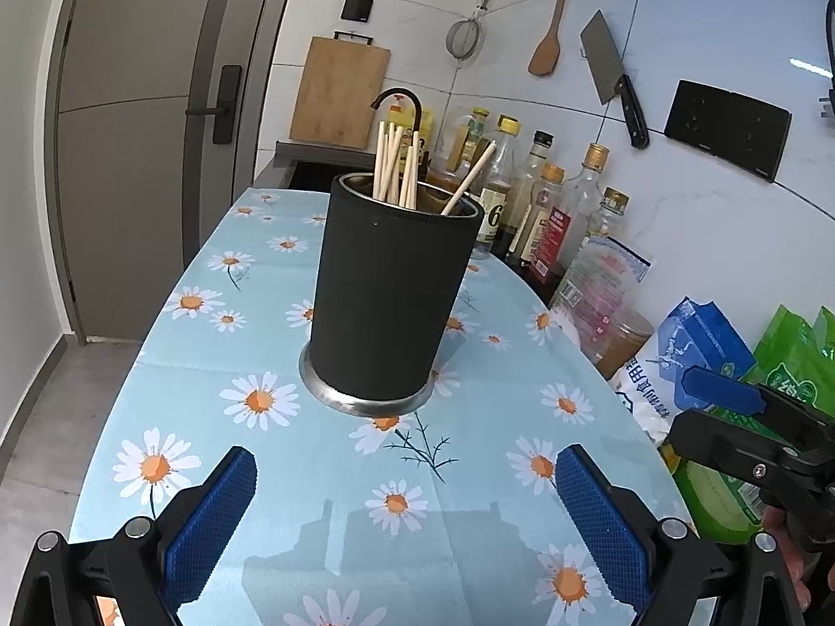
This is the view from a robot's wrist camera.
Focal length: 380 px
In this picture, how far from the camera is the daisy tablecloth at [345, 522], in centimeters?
About 21.1cm
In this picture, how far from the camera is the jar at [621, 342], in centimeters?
About 36.4cm
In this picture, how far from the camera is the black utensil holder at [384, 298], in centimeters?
About 23.6cm
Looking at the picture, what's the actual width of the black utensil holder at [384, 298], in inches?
About 3.8in
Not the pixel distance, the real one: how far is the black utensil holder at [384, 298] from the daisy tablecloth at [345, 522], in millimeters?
About 143mm
